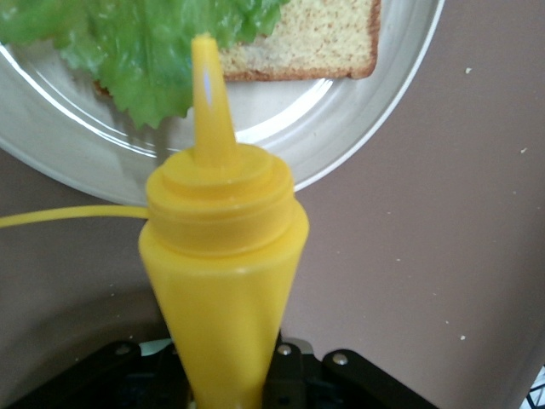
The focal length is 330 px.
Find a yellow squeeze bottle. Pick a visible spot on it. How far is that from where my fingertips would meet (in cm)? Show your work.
Where the fingertips would meet: at (252, 325), depth ≈ 16.4 cm
Yellow squeeze bottle: at (224, 234), depth ≈ 7.1 cm
Ahead = object depth - fingertip depth = 7.1 - 16.4 = -9.3 cm
Right of the fingertips ≈ 0.0 cm
Down from the fingertips ≈ -5.4 cm
Total distance = √(ahead² + right² + down²) = √((-9.3)² + 0.0² + (-5.4)²) = 10.8 cm
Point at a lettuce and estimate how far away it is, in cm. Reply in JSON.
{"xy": [131, 43], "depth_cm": 11.2}
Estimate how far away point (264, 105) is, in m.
0.156
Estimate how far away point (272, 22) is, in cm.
12.5
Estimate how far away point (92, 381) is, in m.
0.096
